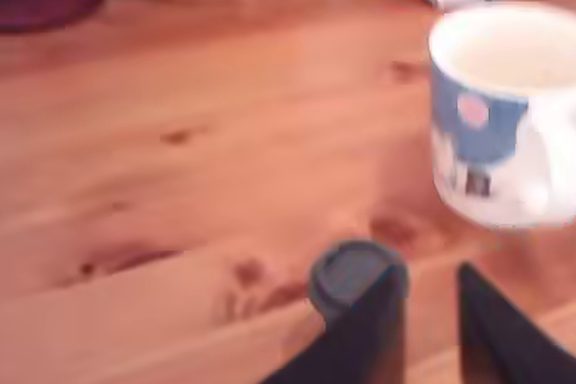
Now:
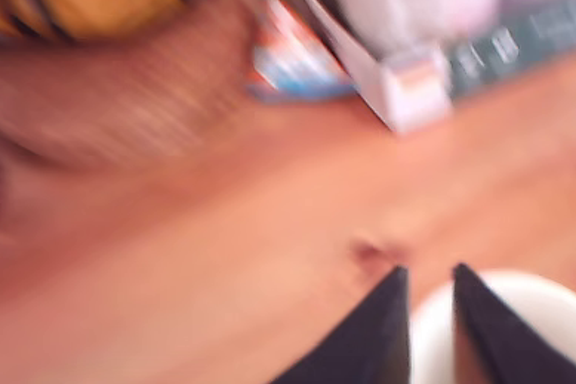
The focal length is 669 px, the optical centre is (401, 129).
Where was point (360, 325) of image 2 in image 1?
on the gripper
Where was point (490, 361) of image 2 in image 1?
on the gripper
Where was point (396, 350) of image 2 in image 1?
on the gripper
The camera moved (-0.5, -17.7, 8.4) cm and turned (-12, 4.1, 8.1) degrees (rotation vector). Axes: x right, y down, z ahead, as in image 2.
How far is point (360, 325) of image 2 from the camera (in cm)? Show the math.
In image 1: it moves with the camera, so can't triangulate
Depth ≈ 10.4 cm
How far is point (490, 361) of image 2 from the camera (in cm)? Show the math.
In image 1: it moves with the camera, so can't triangulate
Depth ≈ 9.2 cm
